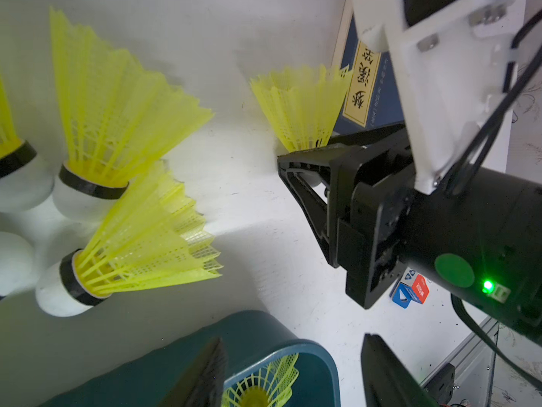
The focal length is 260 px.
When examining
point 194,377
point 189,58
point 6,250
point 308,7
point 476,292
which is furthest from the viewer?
point 308,7

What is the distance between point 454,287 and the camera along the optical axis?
4.04 inches

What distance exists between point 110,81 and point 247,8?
0.10m

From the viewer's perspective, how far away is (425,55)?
3.45 inches

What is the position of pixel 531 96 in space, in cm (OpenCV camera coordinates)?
(47.2, -18.2, 41.5)

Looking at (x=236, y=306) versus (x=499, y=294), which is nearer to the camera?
(x=499, y=294)

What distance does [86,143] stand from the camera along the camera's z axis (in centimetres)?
11.9

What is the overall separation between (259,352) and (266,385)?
0.138ft

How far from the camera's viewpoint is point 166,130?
121 millimetres

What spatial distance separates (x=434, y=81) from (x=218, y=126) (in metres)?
0.12

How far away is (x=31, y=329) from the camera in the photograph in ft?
0.47

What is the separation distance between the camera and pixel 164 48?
146 mm

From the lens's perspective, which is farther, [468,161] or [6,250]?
[6,250]

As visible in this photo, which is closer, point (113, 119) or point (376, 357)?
point (376, 357)

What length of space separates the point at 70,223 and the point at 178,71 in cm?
9.5

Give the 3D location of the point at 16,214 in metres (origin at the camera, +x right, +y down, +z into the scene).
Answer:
(-0.120, 0.005, 0.136)

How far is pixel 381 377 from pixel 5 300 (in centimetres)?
17.3

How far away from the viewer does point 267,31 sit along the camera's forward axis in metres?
0.17

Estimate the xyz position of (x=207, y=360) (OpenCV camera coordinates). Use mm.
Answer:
(-19, 46, 83)

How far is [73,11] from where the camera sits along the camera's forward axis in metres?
0.13

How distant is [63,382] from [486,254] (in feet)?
0.72

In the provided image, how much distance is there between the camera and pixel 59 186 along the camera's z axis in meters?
0.13

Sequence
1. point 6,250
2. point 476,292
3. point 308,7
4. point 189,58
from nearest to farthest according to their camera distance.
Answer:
point 476,292, point 6,250, point 189,58, point 308,7
